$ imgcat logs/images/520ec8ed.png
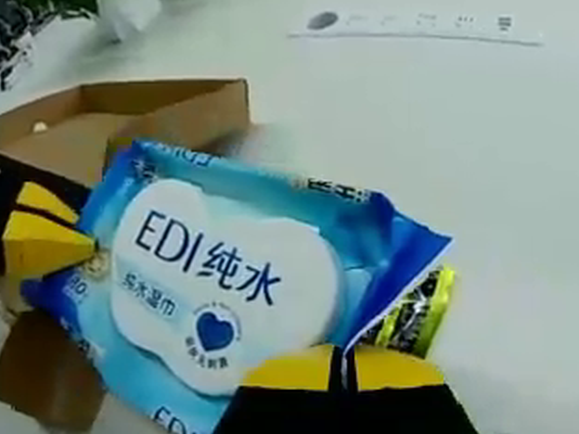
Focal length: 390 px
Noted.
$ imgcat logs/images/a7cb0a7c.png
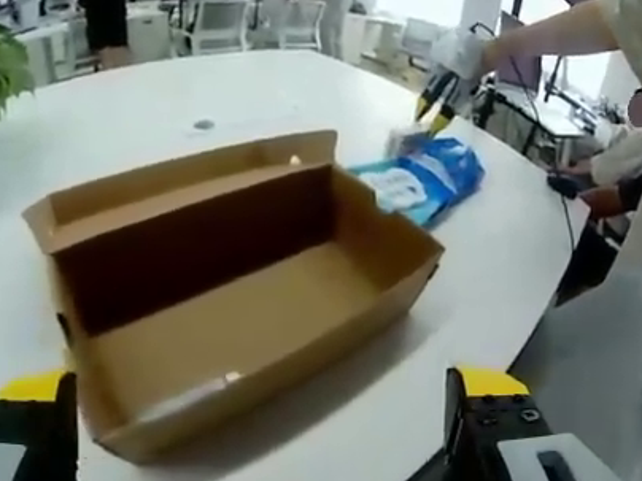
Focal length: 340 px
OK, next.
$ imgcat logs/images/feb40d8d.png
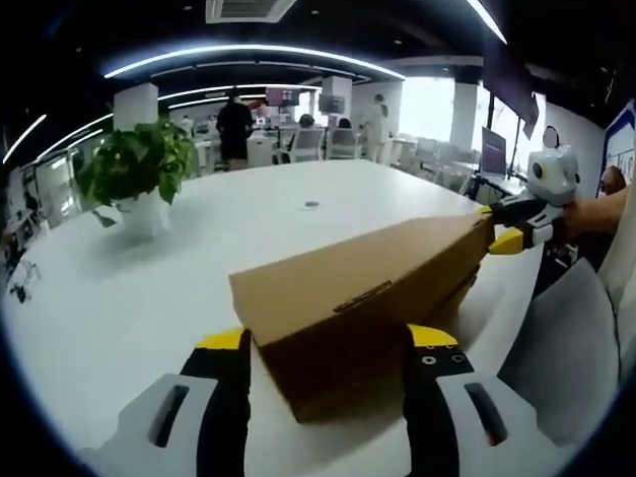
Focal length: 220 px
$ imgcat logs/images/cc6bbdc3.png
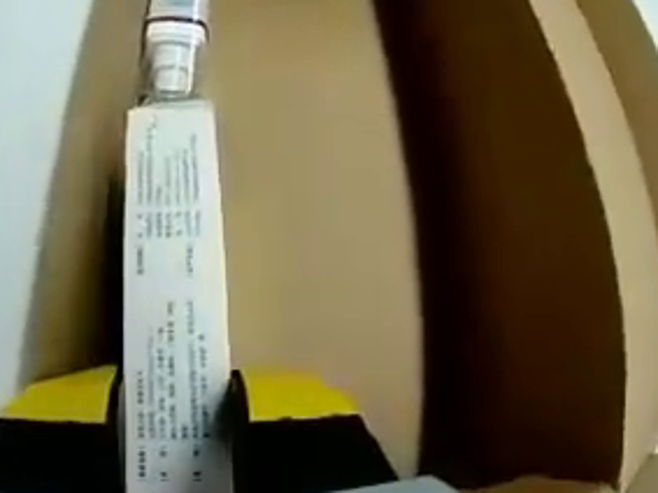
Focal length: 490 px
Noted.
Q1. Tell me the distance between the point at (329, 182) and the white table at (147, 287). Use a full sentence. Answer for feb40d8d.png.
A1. In the real scene, the point at (329, 182) and the white table at (147, 287) are separated by 72.0 cm, point to point.

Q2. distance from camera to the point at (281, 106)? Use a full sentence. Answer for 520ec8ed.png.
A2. The range from the camera to the point at (281, 106) is 34.9 cm.

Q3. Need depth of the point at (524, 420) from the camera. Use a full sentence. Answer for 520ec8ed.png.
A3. Measured from the camera, the point at (524, 420) is 14.7 cm away.

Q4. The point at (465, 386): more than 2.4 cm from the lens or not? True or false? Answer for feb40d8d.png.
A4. True

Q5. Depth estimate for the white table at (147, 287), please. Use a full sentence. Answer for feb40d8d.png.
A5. The white table at (147, 287) is at a depth of 30.1 cm.

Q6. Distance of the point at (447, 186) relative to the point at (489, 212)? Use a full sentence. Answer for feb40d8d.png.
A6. The actual distance between the point at (489, 212) and the point at (447, 186) is close to 258.0 cm.

